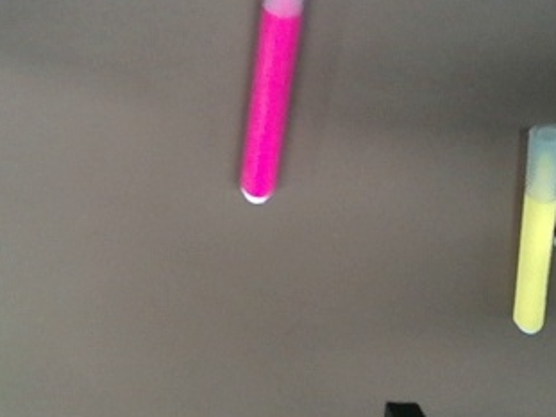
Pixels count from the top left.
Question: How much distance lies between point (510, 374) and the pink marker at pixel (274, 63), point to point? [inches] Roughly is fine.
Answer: Approximately 10 in.

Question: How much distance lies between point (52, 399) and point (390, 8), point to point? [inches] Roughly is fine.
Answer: Approximately 13 in.

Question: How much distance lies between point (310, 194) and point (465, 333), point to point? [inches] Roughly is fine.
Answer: Approximately 5 in.

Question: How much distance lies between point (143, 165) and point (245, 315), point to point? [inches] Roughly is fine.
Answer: Approximately 5 in.

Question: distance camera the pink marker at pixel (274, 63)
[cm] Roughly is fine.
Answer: Approximately 29 cm.

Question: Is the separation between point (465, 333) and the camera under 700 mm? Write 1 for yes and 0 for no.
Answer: 1

